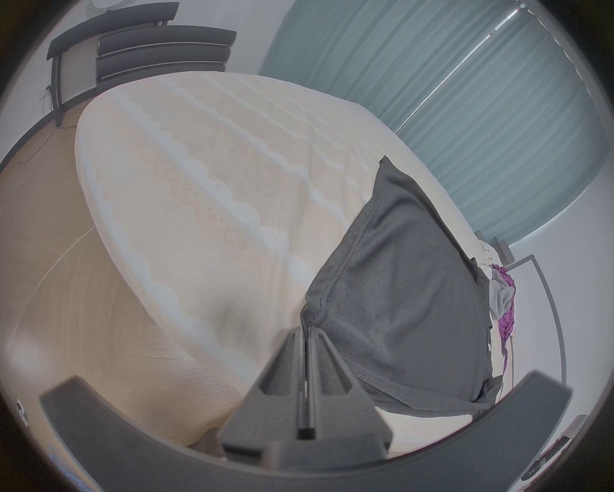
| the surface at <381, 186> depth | 25.1cm |
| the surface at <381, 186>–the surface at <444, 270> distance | 18.7cm |
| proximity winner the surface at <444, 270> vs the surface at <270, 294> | The surface at <270, 294> |
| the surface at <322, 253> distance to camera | 13.4cm |
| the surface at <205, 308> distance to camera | 8.2cm |
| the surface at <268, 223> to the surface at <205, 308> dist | 7.0cm |
